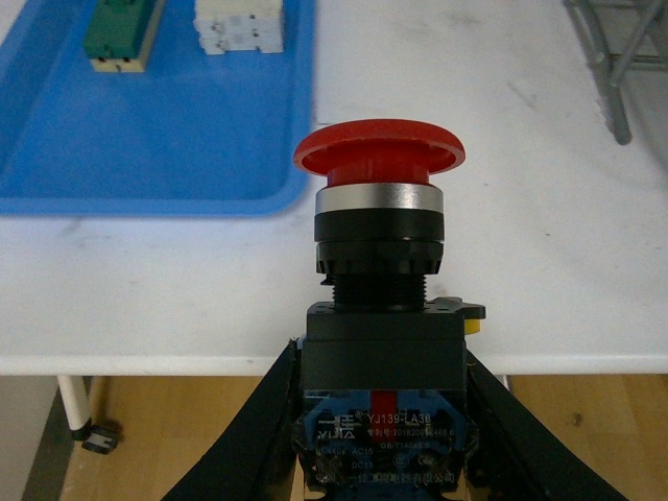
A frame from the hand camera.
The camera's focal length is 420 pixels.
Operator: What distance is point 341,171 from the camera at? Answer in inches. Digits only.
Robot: 3.3
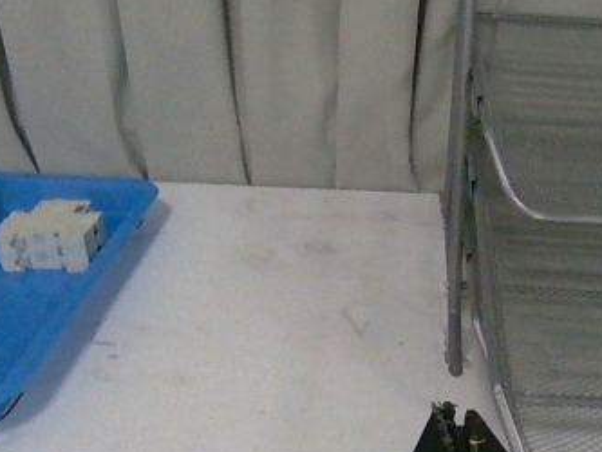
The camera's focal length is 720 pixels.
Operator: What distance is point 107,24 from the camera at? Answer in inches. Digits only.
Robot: 26.6
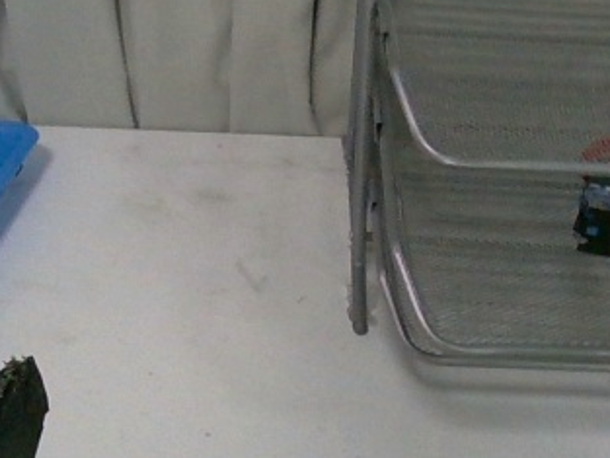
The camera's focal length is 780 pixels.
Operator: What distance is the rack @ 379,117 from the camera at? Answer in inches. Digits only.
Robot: 18.9
